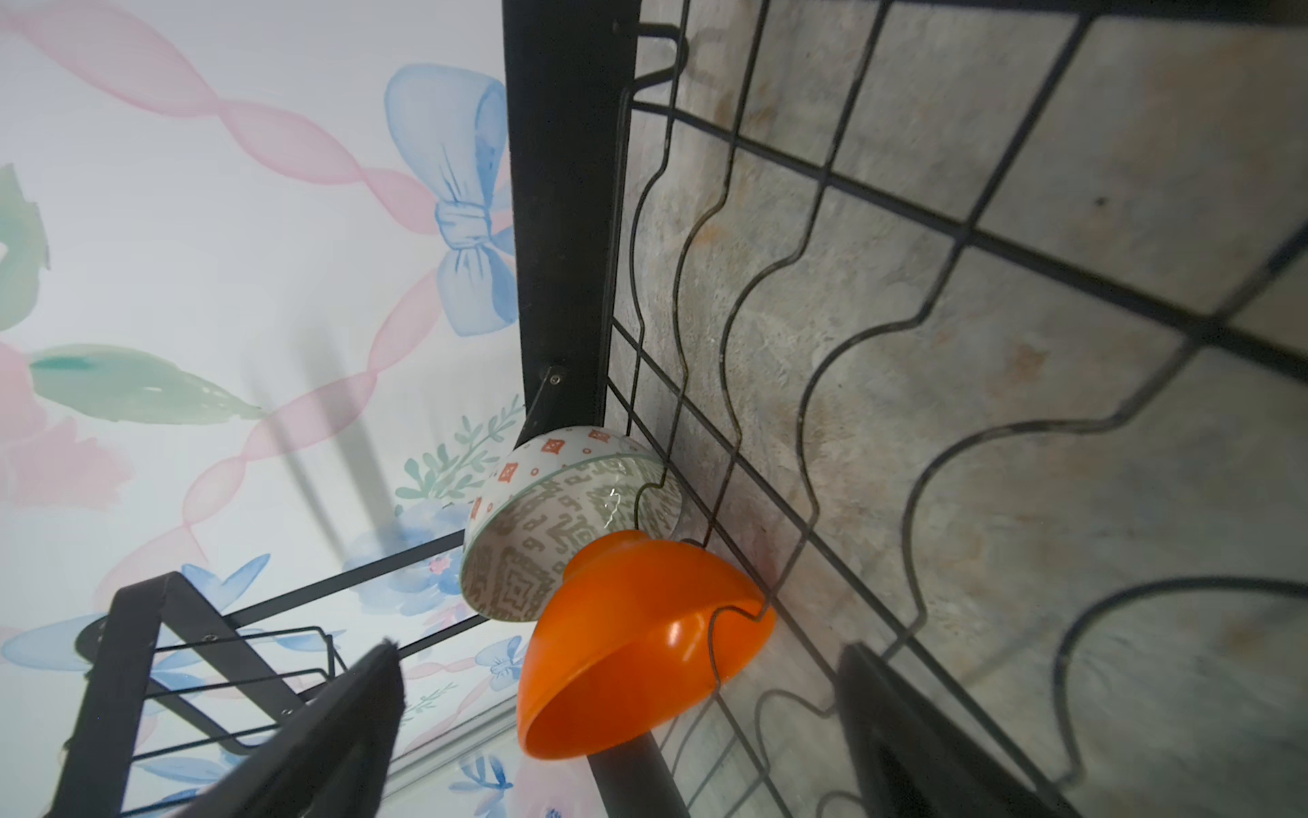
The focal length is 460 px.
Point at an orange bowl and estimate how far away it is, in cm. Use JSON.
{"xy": [597, 640], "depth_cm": 15.4}
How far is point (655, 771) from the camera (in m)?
0.33
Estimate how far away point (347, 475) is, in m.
0.34
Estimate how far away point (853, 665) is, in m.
0.09
